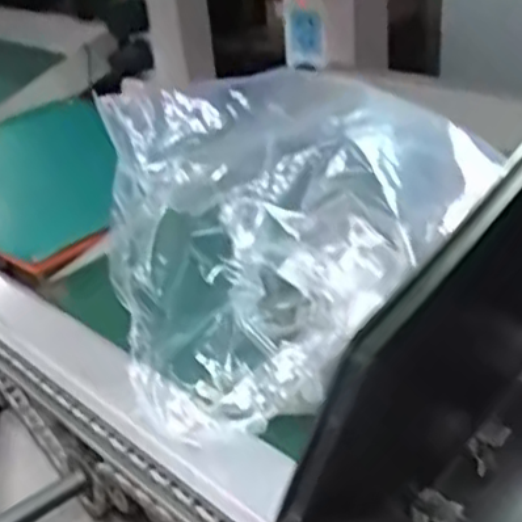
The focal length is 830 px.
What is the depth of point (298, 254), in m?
0.393
